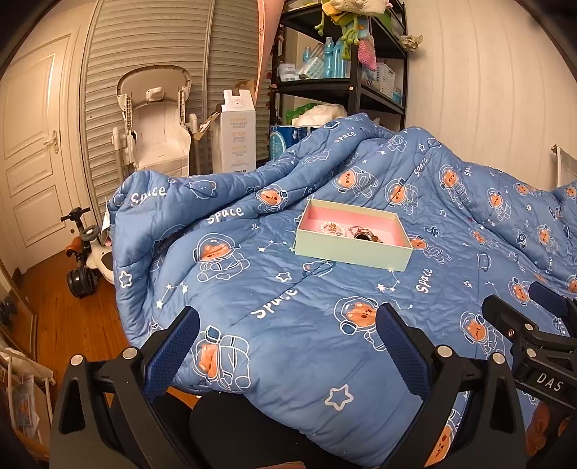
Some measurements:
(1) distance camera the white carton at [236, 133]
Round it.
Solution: 63 cm
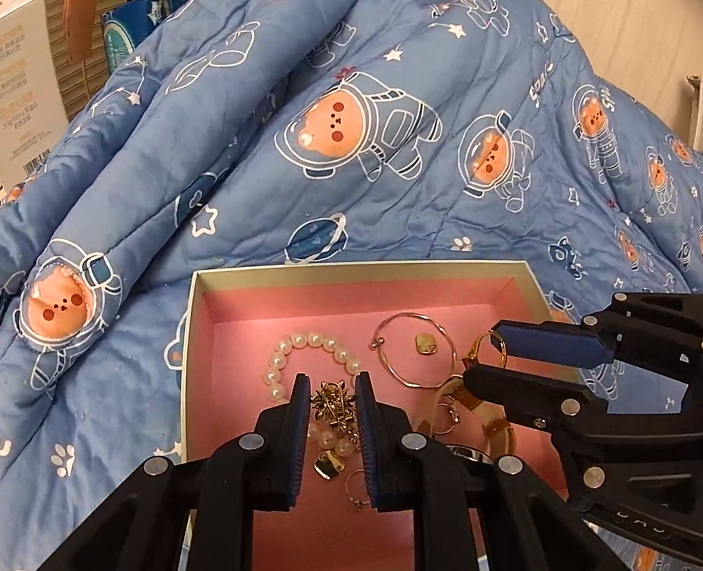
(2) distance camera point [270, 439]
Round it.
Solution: 8 cm
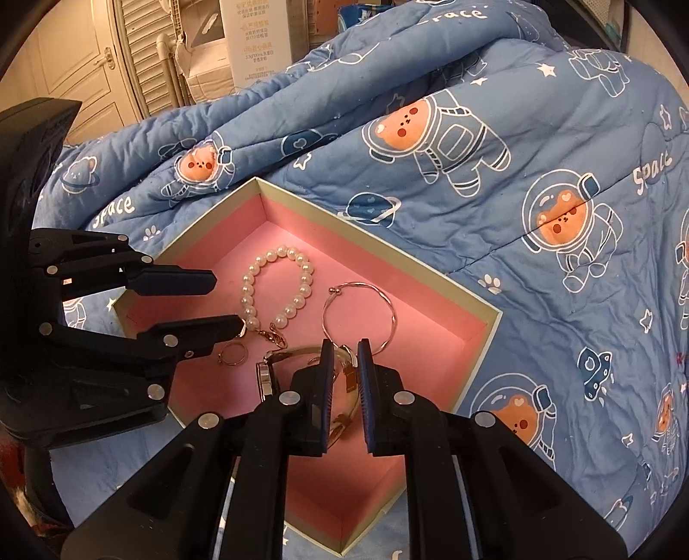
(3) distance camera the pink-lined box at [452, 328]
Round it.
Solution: 17 cm
